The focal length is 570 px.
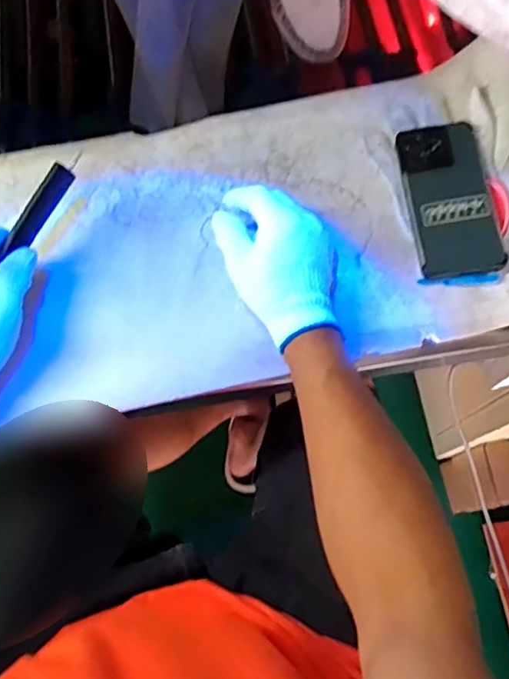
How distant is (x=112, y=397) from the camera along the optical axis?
0.538 meters

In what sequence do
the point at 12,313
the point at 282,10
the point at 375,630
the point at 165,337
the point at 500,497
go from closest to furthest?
1. the point at 375,630
2. the point at 12,313
3. the point at 165,337
4. the point at 282,10
5. the point at 500,497

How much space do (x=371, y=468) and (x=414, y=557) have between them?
68 millimetres

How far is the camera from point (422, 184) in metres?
0.570

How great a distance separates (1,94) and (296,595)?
0.697 m

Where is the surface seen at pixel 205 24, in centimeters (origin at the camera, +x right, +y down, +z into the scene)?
(-4.5, -28.7, 51.9)

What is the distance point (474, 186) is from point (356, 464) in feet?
1.000

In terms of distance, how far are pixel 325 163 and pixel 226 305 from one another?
192 mm

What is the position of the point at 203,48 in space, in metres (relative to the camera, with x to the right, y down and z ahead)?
(-0.049, -0.279, 0.544)

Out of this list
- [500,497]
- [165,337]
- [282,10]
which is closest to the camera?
[165,337]

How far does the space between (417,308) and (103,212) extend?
336 mm

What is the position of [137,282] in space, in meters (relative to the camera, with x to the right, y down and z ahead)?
(-0.118, -0.058, 0.576)

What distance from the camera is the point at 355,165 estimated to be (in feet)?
1.954

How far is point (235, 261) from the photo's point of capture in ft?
1.680

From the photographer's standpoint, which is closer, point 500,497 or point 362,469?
point 362,469

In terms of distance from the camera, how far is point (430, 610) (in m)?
0.378

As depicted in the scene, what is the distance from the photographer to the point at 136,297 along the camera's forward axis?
0.570 meters

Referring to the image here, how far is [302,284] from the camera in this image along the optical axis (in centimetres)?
49.2

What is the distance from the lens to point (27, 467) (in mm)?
591

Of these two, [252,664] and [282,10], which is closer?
[252,664]

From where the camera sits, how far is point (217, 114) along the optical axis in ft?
2.059

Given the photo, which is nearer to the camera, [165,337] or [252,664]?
[252,664]

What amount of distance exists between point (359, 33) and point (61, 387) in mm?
554
